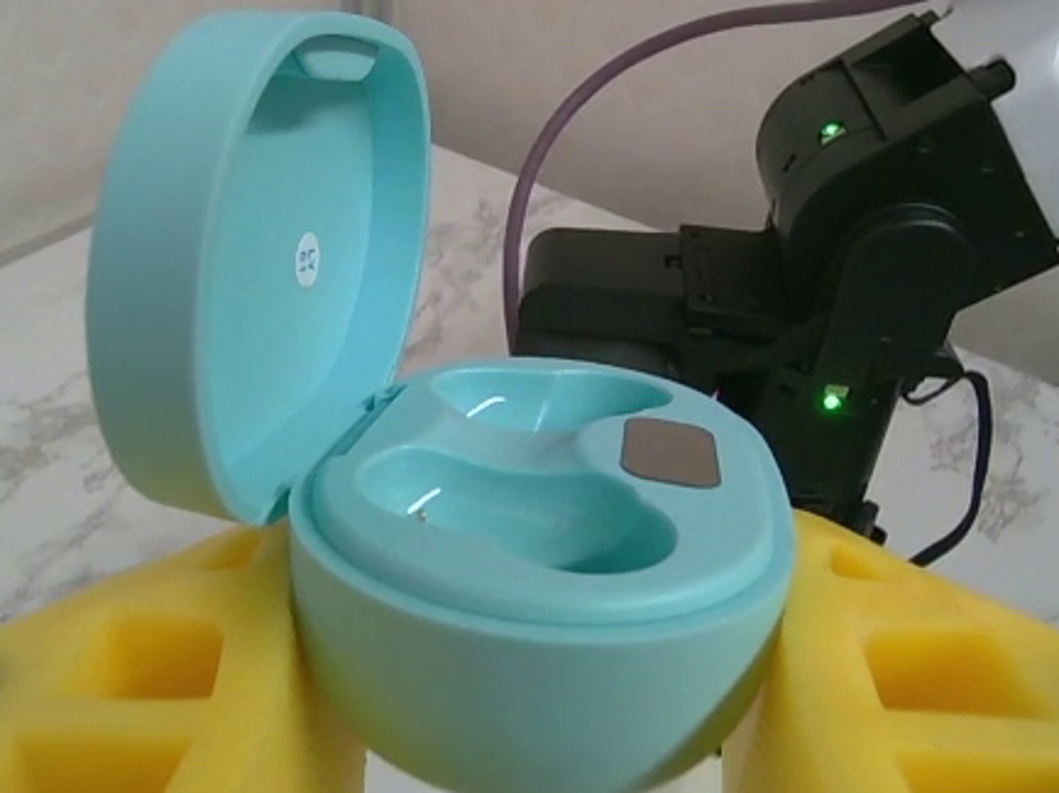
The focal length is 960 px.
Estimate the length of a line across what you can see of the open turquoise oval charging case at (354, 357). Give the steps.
Physical size ≈ 5.9 cm
Edge pixels: (132, 107), (706, 753)
Size in the image = √((706 − 132)² + (753 − 107)²) = 864 px
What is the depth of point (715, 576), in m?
0.06
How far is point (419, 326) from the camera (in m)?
0.62
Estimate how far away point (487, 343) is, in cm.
61.4
